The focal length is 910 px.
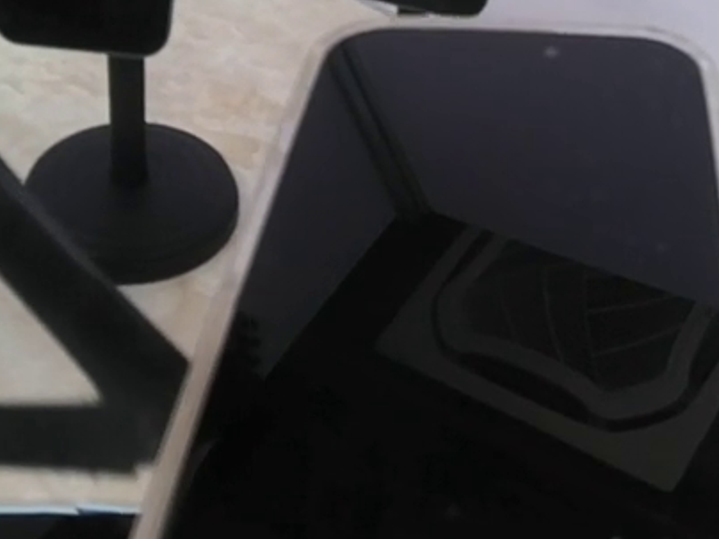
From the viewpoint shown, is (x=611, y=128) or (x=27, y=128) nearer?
(x=611, y=128)

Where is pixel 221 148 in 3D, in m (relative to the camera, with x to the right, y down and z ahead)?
(-0.079, -0.069, 0.517)

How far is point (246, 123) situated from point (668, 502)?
1.530 feet

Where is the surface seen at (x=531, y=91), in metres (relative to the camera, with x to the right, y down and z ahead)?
(0.029, -0.030, 0.152)

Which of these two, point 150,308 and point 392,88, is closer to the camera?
point 392,88

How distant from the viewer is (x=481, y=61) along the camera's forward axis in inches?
6.30

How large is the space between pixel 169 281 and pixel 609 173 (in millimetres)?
333

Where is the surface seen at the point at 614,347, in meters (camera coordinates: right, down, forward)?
(0.032, 0.010, 0.111)

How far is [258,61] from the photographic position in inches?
23.03

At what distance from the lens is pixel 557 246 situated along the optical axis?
0.125 m

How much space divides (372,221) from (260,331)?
26 mm

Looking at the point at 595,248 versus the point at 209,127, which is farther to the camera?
the point at 209,127

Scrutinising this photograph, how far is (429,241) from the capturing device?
131 millimetres

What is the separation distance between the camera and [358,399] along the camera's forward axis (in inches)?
4.42

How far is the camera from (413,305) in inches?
4.81

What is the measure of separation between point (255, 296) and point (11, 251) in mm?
43

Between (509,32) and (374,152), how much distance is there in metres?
0.040

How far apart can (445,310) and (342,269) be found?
1.7cm

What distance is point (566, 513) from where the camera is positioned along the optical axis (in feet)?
0.317

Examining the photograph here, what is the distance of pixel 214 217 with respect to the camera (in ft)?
1.500

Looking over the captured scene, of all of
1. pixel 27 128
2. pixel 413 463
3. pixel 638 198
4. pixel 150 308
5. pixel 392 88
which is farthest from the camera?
pixel 27 128

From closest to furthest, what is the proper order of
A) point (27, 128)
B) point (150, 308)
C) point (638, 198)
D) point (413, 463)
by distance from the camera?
1. point (413, 463)
2. point (638, 198)
3. point (150, 308)
4. point (27, 128)

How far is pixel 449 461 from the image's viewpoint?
0.104 meters
